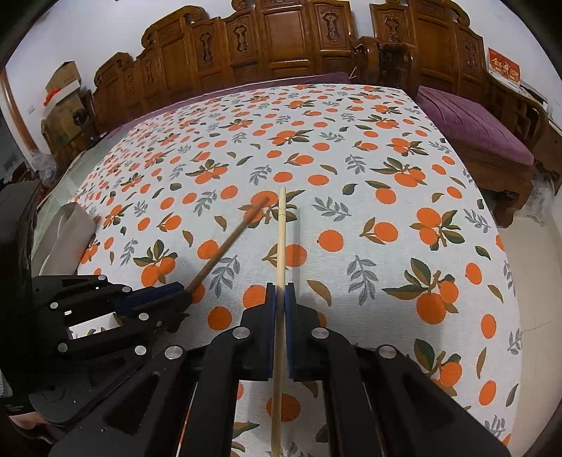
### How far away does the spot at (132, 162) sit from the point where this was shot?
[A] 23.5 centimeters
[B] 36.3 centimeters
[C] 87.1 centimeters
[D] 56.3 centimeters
B

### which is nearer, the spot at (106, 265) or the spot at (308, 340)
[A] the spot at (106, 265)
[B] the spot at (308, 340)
B

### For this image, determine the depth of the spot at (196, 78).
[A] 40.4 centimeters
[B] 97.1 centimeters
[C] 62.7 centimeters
B

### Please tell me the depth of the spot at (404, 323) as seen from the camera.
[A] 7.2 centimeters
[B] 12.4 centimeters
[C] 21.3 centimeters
B

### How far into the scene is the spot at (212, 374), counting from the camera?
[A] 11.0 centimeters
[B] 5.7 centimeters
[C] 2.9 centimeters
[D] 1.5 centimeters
B

